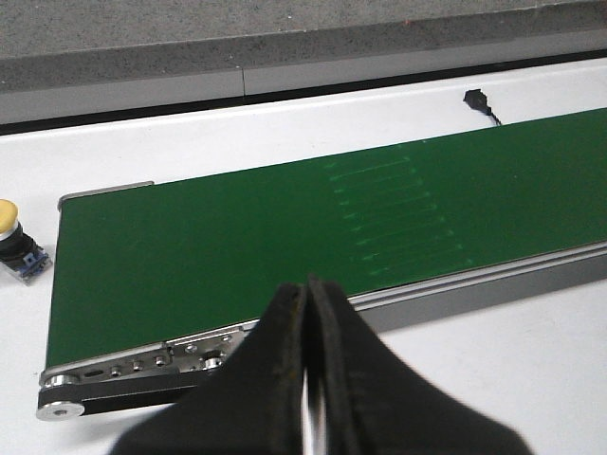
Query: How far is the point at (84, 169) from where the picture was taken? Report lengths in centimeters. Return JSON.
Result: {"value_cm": 51.7}
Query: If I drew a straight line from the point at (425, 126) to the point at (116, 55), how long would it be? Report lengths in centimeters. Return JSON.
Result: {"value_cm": 36.5}
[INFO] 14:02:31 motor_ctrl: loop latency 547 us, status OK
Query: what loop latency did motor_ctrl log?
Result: It logged a loop latency of 547 us.
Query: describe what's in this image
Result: A conveyor with a flat green belt runs across a white surface, with a small black and yellow-orange object at the left edge, a small black item near the top right, and a dark blurry shape at the bottom.
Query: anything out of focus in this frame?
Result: Yes, the dark shape at the bottom center is blurry, while the rest looks fairly sharp.
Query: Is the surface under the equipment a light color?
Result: Yes, it's white.
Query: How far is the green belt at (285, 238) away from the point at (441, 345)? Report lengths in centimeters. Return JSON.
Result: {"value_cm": 16.1}
